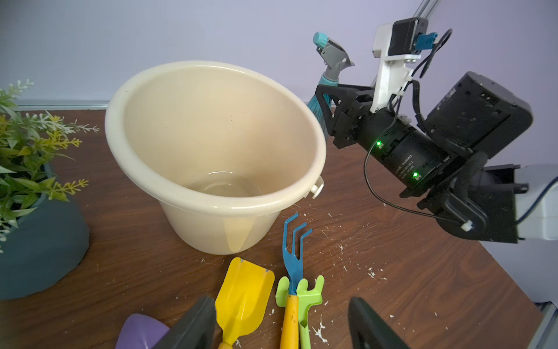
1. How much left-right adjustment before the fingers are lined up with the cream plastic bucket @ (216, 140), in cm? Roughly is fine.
It's 10 cm left.
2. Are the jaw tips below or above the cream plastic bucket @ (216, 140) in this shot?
In the shot, the jaw tips are below the cream plastic bucket @ (216, 140).
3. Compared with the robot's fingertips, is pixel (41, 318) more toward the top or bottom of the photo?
Pixel (41, 318) is nearer the bottom of the photo than the robot's fingertips.
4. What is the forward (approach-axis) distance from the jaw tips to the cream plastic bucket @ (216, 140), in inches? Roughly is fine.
Approx. 10 in.
